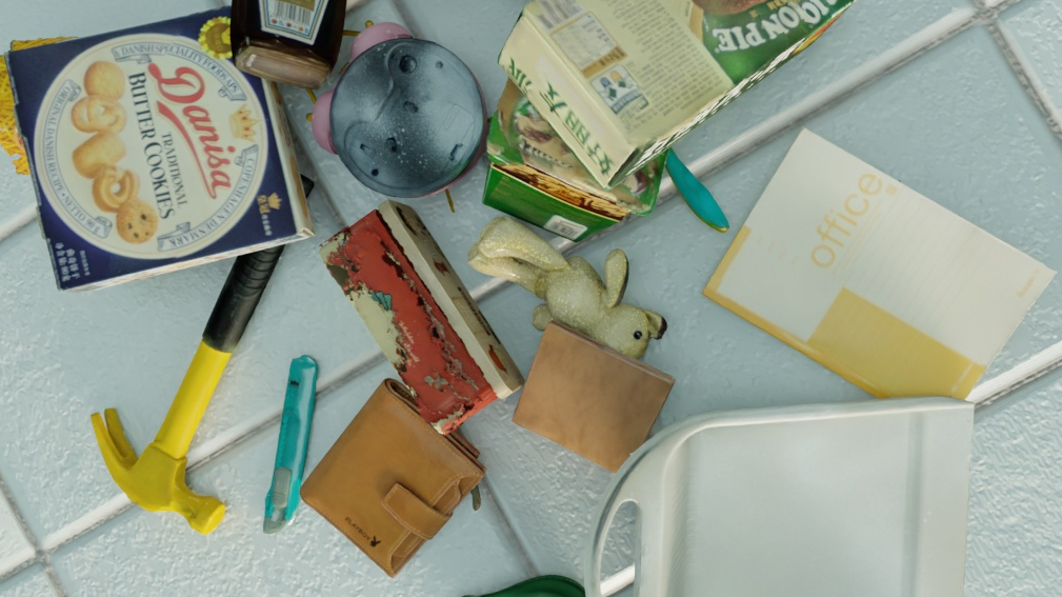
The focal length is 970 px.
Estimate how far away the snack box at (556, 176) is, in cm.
67.6
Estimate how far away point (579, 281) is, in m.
0.673
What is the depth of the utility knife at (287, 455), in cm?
78.1
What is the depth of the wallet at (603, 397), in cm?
71.3
